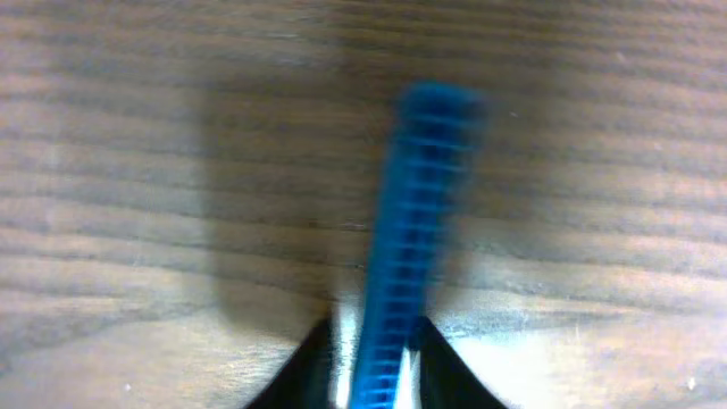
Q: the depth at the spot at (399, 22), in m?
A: 0.073 m
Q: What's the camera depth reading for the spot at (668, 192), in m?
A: 0.084 m
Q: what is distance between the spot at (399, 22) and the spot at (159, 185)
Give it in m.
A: 0.063 m
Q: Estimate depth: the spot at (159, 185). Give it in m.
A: 0.083 m
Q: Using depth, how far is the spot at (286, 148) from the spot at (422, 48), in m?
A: 0.035 m
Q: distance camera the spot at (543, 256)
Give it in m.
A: 0.089 m
